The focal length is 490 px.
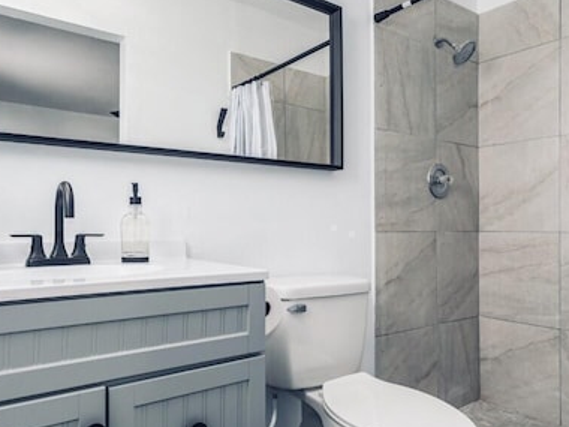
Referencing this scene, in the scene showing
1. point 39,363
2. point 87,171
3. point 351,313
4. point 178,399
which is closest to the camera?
point 39,363

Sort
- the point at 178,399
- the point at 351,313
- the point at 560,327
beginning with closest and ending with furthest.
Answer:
1. the point at 178,399
2. the point at 351,313
3. the point at 560,327

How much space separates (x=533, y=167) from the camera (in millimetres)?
2315

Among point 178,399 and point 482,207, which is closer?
point 178,399

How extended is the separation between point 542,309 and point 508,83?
1.08 metres

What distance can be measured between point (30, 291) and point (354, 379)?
42.0 inches

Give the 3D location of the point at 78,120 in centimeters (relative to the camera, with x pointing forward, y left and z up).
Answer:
(132, 57, 26)

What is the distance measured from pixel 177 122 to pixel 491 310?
182 centimetres

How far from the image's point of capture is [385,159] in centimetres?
208

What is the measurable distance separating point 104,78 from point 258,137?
1.77 feet

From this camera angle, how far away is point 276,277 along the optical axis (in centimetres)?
172

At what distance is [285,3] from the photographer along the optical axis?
176cm

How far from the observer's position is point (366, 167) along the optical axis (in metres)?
2.03

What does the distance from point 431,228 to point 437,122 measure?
0.50 m

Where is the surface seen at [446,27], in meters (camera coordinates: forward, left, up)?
(2.34, -0.76, 0.88)

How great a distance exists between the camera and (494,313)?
96.0 inches

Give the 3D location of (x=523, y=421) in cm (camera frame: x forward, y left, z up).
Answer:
(225, -108, -95)

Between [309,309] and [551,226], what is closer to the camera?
[309,309]

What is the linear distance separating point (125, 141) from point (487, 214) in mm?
1846

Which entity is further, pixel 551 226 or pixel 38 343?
pixel 551 226

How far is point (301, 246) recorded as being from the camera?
1826 mm

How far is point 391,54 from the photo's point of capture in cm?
210

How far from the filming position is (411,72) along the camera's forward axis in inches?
85.6
